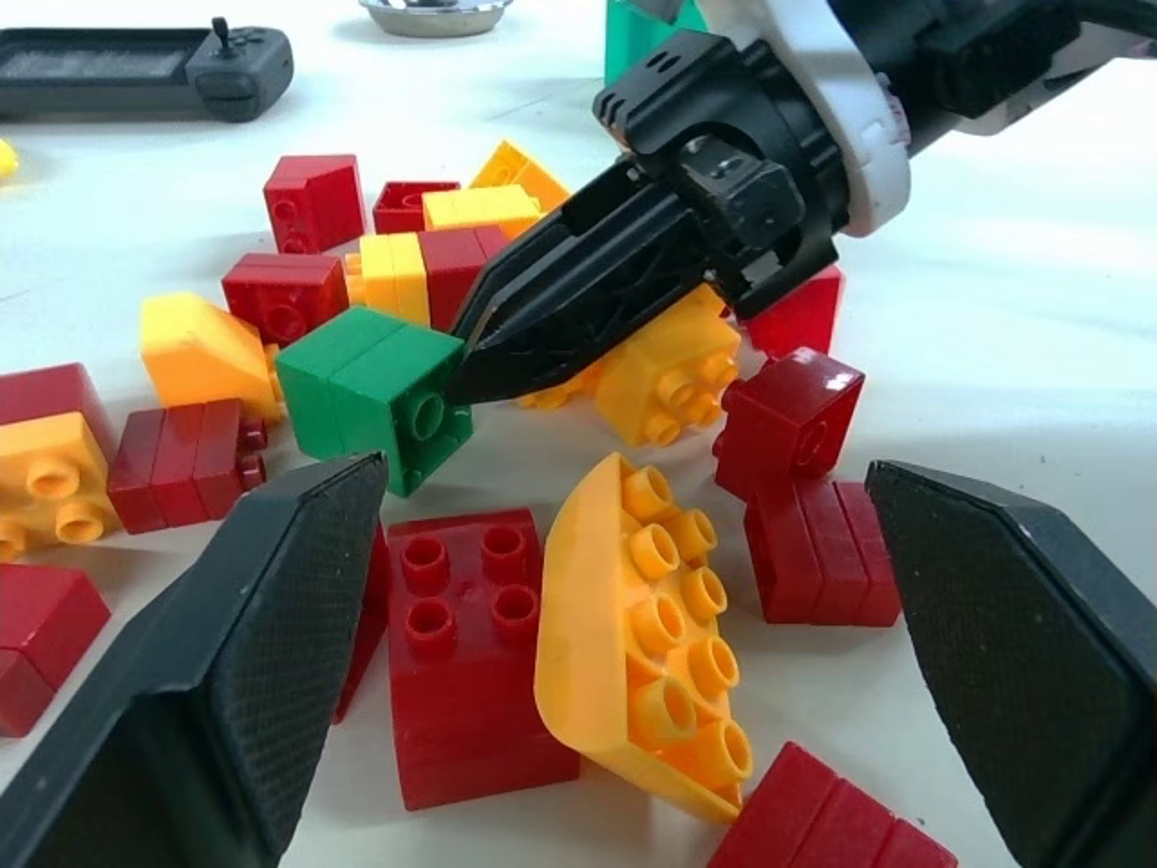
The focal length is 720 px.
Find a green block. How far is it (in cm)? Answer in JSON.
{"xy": [391, 411], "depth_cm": 16.7}
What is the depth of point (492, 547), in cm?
14.7
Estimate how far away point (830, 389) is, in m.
0.182
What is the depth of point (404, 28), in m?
0.607
